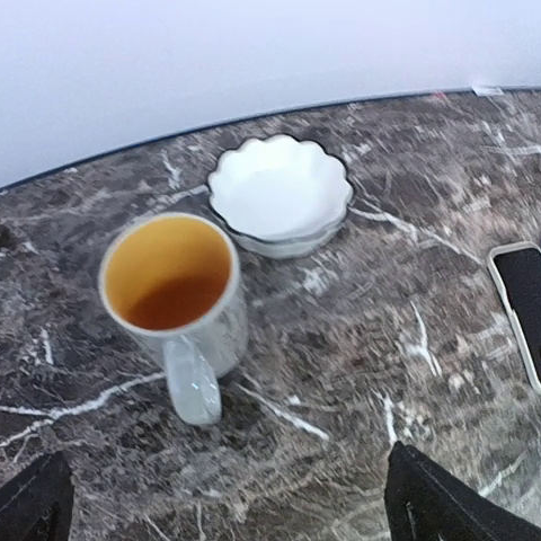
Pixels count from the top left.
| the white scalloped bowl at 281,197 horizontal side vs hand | right |
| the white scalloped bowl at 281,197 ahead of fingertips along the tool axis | 327 mm |
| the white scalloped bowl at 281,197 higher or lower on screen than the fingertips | higher |
